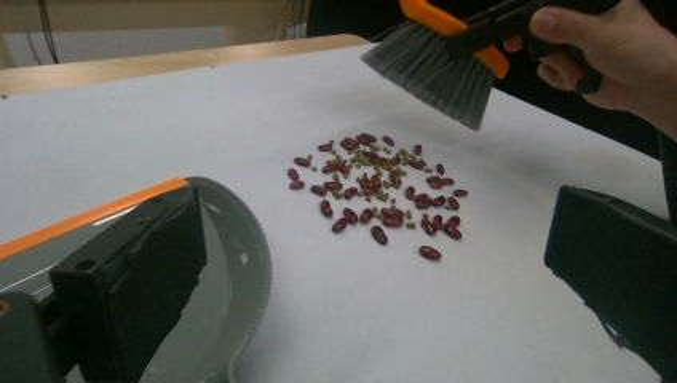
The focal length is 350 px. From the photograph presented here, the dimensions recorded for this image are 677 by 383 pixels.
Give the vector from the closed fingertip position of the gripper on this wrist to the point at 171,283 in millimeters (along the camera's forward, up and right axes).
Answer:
(-37, -18, -46)

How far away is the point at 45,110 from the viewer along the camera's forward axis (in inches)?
11.60

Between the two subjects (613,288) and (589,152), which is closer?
(613,288)

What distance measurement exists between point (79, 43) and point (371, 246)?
1495 mm

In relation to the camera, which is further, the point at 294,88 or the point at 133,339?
the point at 294,88

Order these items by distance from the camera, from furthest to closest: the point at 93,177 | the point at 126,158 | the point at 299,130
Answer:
the point at 299,130 → the point at 126,158 → the point at 93,177

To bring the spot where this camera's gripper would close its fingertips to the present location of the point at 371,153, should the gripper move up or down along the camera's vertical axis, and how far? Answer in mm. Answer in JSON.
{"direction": "up", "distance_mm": 39}

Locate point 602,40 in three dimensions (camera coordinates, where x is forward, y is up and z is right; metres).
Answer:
(0.276, 0.121, 0.212)

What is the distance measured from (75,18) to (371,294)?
151.0 cm

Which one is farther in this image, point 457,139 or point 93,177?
point 457,139

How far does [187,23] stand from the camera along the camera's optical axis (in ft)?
4.766

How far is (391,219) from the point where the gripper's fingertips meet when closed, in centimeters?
16.6

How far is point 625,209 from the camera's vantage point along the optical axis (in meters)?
0.072

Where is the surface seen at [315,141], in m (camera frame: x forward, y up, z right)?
(0.344, 0.050, -0.023)

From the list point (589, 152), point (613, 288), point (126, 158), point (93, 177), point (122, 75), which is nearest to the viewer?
point (613, 288)

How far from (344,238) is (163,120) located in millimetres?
204

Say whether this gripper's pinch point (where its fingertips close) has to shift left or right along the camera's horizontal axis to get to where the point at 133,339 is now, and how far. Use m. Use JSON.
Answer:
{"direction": "left", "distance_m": 0.047}

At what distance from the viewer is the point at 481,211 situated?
12.14 inches

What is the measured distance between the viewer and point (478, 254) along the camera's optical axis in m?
0.265

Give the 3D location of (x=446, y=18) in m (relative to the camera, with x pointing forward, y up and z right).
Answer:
(0.315, 0.158, 0.098)

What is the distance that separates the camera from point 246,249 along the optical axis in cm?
20.2

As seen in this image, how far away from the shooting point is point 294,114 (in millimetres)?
377

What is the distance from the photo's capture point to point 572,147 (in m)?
0.462

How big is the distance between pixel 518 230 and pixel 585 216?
0.241 metres

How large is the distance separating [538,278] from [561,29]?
0.197 metres

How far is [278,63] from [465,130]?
0.881ft

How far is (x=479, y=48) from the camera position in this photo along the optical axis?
0.313 meters
